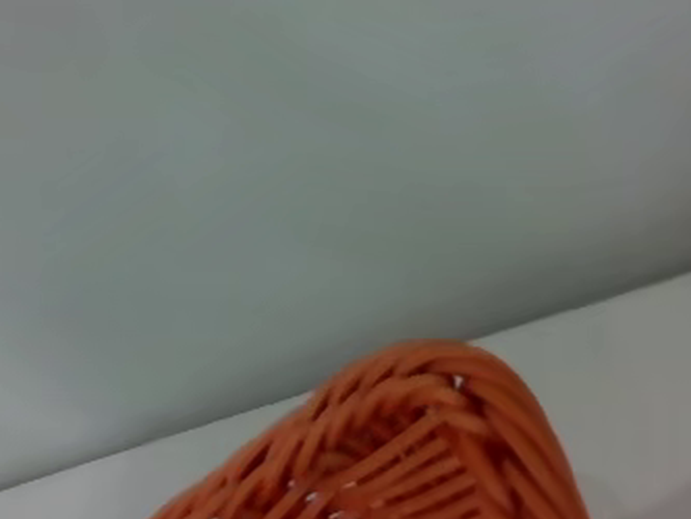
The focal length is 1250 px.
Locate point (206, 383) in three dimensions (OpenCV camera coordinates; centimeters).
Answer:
(-6.7, 5.9, 60.1)

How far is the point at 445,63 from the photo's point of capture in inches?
16.33

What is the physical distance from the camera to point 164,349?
1.898 ft

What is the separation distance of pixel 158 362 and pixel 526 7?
27.4cm

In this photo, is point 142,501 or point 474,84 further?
point 142,501

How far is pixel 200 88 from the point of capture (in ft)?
1.424

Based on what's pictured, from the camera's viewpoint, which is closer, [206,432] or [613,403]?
[613,403]

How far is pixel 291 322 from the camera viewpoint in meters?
0.551

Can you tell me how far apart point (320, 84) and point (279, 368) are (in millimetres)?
193

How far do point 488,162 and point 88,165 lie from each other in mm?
150

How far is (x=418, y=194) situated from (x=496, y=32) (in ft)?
0.284

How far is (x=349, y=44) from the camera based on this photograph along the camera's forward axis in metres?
0.412

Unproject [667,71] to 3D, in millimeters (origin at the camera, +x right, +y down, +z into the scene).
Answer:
(104, -61, 410)

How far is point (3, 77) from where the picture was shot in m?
0.439

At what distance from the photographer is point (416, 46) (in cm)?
41.0

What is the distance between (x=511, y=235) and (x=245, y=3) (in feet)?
0.484

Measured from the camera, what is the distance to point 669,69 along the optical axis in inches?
16.12

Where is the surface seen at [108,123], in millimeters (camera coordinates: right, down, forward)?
(-86, -49, 453)

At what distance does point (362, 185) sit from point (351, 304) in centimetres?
8.1

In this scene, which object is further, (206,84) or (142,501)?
(142,501)

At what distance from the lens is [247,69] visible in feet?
1.393
